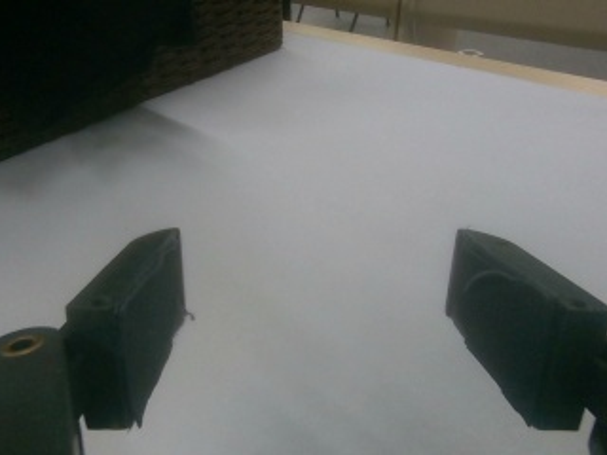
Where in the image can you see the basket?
(69, 86)

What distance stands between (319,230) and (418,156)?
0.11 meters

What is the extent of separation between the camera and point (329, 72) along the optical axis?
18.50 inches

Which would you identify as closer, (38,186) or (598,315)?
(598,315)

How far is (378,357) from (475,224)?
0.353ft

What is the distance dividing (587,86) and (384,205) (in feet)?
0.77

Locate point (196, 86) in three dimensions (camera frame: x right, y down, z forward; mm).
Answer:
(-114, -150, 431)

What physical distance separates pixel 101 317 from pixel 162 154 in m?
0.31

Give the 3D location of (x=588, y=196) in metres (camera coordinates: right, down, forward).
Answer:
(0.169, -0.019, 0.253)

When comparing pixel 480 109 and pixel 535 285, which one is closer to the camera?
pixel 535 285

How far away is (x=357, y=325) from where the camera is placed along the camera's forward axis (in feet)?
0.66

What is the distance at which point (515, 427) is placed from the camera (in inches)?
6.22

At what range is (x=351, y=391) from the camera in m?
0.18

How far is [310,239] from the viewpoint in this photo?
253 mm

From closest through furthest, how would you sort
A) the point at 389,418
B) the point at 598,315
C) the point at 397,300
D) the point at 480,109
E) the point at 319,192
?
the point at 598,315
the point at 389,418
the point at 397,300
the point at 319,192
the point at 480,109

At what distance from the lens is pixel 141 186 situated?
1.051ft

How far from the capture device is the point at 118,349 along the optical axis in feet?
0.21

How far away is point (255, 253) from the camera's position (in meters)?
0.25
